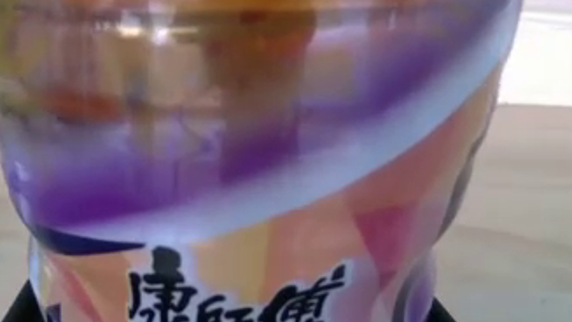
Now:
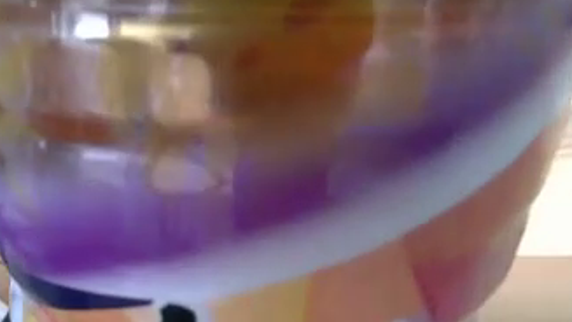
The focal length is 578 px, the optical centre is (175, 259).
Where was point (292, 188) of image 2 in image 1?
moved
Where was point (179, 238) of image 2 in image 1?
moved
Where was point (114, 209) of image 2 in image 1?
moved
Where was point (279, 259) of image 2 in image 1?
moved
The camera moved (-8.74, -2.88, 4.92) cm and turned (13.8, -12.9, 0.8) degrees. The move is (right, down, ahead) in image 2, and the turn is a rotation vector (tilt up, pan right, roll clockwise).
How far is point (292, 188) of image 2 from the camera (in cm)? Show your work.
Same point in image 1: it moved, so can't triangulate
Depth by eye ~ 5.2 cm
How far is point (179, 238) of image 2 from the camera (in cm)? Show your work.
Same point in image 1: it moved, so can't triangulate
Depth by eye ~ 5.5 cm
